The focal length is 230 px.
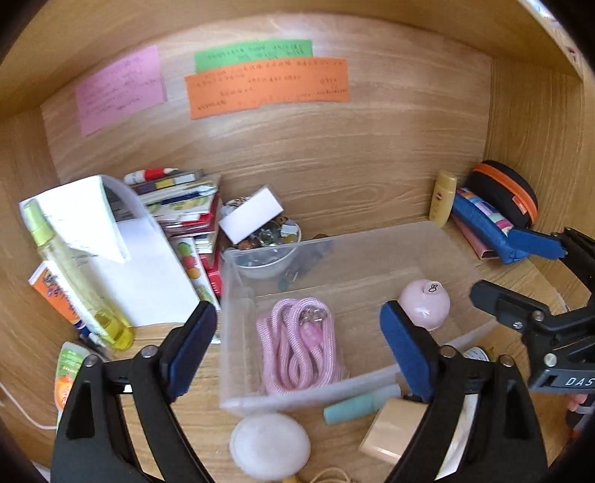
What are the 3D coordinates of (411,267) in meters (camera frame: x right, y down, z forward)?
(0.160, 0.036, 0.299)

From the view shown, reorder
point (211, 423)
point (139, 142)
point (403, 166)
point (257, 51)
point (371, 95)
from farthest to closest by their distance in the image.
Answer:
point (403, 166) → point (371, 95) → point (139, 142) → point (257, 51) → point (211, 423)

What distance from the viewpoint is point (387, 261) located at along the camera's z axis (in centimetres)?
28.4

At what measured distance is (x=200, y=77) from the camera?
21.1 cm

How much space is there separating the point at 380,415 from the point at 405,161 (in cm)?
34.8

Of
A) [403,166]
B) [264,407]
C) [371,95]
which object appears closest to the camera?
[264,407]

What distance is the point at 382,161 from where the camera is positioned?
12.79 inches

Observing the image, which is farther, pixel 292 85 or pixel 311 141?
pixel 311 141

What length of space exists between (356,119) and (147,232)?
28.8cm

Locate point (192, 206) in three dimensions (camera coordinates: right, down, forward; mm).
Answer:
(-101, -34, 206)

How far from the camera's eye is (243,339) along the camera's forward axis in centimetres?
20.9

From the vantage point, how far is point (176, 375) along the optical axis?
6.2 cm

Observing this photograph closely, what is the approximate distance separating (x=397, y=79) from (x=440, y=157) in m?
0.162

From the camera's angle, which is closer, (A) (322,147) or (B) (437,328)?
(B) (437,328)

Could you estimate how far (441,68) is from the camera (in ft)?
0.769

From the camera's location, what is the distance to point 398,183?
0.353 metres

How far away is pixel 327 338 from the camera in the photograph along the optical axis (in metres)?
0.204

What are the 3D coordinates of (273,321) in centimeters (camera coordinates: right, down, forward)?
(-2.5, 8.1, 22.5)

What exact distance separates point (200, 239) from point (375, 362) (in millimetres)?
222

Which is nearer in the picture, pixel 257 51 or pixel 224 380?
pixel 224 380

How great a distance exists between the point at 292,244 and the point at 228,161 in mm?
145

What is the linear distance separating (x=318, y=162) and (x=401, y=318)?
0.265m

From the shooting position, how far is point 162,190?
0.226 meters
